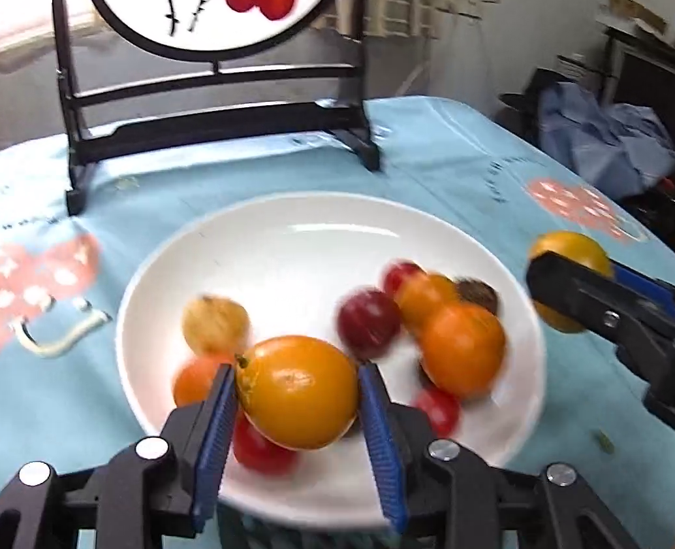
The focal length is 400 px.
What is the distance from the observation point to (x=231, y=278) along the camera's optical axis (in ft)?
0.923

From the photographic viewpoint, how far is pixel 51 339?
219 mm

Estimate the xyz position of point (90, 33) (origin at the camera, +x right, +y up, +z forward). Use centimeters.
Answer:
(-59.9, 60.8, 72.5)

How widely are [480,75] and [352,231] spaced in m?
1.172

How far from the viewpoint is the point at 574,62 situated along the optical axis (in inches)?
43.81

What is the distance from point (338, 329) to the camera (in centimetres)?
22.9

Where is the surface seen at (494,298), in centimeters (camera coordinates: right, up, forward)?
(10.6, -1.6, 25.5)

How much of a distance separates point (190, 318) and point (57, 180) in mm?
351

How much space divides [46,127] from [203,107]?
44.7 cm

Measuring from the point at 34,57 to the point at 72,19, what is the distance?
0.143 metres

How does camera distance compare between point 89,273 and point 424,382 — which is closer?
point 424,382

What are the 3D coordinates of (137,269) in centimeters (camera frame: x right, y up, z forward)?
(-15.3, 0.4, 28.2)

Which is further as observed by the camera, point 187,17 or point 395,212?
point 187,17

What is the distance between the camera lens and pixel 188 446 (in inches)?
2.98

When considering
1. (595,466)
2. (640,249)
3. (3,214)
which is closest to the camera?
(595,466)

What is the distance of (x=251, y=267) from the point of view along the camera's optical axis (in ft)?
0.956

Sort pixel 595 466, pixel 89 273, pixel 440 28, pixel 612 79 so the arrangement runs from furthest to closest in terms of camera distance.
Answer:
pixel 612 79, pixel 440 28, pixel 89 273, pixel 595 466

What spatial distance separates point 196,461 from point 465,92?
1371 mm

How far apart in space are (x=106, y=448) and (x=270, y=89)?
3.355 ft

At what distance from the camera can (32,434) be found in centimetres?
16.6

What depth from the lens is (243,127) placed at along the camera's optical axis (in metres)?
0.442

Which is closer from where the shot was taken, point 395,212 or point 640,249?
point 395,212

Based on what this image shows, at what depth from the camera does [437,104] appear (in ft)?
2.177
